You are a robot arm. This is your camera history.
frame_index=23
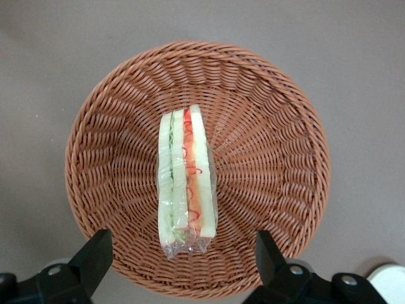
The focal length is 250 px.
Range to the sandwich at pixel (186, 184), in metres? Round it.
0.22 meters.
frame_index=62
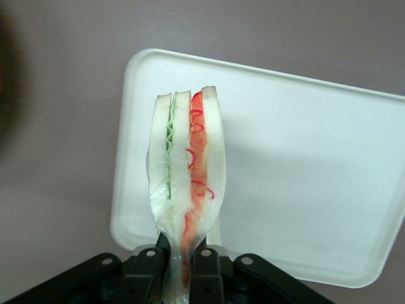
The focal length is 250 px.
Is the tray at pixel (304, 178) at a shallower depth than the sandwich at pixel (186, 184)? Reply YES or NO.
NO.
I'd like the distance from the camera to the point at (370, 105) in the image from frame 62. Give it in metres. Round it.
0.30 meters.
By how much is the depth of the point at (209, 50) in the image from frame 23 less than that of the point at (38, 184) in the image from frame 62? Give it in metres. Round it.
0.09 meters.
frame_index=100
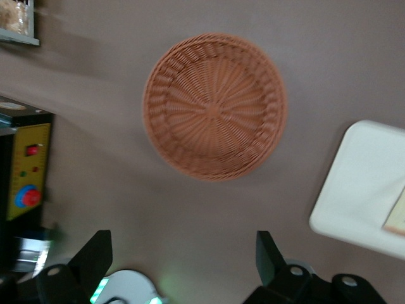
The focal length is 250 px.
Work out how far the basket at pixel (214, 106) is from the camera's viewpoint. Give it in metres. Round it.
0.54 meters.
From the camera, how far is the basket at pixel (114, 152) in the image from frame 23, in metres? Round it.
0.31 meters.
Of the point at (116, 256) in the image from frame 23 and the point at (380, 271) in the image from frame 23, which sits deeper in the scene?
The point at (380, 271) in the image from frame 23.
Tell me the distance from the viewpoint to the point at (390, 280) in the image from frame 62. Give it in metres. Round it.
0.36 meters.
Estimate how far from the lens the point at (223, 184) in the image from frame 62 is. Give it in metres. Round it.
0.13 meters.
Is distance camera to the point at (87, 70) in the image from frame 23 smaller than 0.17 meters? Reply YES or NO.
NO.
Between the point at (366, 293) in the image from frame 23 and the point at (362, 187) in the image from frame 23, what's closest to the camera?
The point at (366, 293) in the image from frame 23.
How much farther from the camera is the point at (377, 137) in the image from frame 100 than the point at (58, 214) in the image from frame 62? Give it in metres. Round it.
0.17 meters.
